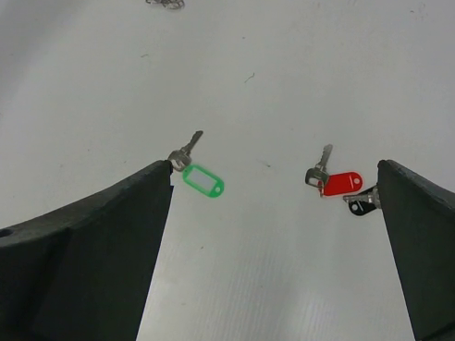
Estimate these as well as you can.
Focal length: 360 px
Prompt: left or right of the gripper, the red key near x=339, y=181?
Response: Right

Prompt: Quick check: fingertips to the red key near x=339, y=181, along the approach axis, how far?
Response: About 117 millimetres

